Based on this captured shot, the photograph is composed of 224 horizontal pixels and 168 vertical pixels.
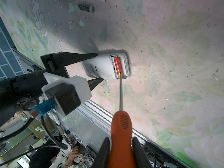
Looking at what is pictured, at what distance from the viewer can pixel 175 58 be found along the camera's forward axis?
0.477 feet

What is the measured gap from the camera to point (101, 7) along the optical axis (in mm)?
183

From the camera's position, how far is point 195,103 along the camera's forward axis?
0.510 feet

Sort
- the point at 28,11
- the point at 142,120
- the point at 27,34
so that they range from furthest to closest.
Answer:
the point at 27,34, the point at 28,11, the point at 142,120

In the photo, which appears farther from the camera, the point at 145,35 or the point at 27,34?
the point at 27,34

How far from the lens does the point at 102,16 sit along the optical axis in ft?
0.618

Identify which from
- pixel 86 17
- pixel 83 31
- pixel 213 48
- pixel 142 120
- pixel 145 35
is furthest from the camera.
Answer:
pixel 142 120

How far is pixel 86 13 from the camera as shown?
0.208 m

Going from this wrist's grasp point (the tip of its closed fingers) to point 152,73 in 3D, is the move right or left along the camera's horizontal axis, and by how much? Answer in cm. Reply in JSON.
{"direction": "right", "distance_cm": 7.2}

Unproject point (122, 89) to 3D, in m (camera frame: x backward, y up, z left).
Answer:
(-0.241, -0.014, -0.030)

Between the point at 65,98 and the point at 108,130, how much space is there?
31.0cm

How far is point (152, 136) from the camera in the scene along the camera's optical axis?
10.16 inches

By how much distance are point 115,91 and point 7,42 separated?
692 millimetres

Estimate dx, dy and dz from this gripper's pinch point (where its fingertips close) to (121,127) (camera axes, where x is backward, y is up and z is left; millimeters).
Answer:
(8, 17, -2)

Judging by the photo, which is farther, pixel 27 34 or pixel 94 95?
pixel 27 34

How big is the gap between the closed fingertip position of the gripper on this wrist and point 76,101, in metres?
0.073

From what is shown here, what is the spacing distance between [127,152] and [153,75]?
14.4 centimetres

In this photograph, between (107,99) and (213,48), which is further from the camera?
(107,99)

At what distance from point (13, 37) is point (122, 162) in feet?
2.307

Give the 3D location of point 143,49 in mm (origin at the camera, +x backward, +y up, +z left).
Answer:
(-169, 57, -58)

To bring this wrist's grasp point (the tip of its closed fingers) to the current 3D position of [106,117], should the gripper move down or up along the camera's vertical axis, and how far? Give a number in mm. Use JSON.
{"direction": "down", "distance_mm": 62}

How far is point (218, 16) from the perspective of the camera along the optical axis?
0.339 ft

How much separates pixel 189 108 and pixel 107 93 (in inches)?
7.82

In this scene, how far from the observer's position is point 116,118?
90 mm

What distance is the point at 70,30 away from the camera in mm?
257

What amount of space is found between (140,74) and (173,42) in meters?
0.077

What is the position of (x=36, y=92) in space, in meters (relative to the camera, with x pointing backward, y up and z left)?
(-0.178, -0.014, 0.132)
